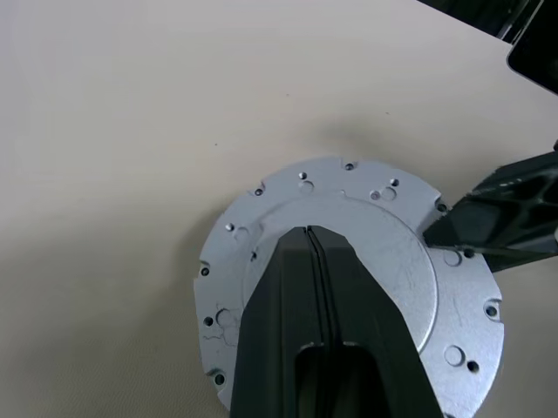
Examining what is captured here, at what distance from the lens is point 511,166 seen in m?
0.104

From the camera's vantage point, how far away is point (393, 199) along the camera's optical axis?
11.8 centimetres

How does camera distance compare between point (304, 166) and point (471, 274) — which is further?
point (304, 166)

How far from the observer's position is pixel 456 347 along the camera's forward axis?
0.300 feet

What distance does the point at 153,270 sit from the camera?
0.131m

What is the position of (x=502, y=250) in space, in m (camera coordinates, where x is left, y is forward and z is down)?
(-0.067, 0.102, 0.012)

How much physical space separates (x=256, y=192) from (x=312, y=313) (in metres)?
0.072

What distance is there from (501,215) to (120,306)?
5.04 inches

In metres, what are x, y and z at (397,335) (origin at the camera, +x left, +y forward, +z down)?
(-0.021, 0.060, 0.022)

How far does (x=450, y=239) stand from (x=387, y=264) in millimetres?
20

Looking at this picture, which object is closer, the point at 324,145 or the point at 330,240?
the point at 330,240

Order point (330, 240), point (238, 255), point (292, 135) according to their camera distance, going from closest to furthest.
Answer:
point (330, 240)
point (238, 255)
point (292, 135)

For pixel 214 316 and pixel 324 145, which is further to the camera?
pixel 324 145

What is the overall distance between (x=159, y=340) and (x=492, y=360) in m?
0.099

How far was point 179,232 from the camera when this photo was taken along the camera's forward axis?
0.143 metres

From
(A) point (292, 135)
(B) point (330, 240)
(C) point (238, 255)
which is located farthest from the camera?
(A) point (292, 135)

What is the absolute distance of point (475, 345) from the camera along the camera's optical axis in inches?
3.56

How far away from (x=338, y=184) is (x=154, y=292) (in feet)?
0.255

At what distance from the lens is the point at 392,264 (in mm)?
106

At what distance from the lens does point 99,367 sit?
0.108m

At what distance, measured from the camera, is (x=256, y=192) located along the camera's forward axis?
127mm

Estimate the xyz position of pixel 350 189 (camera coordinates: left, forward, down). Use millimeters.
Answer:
(-26, 122, -8)

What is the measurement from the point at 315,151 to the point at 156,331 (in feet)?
0.408
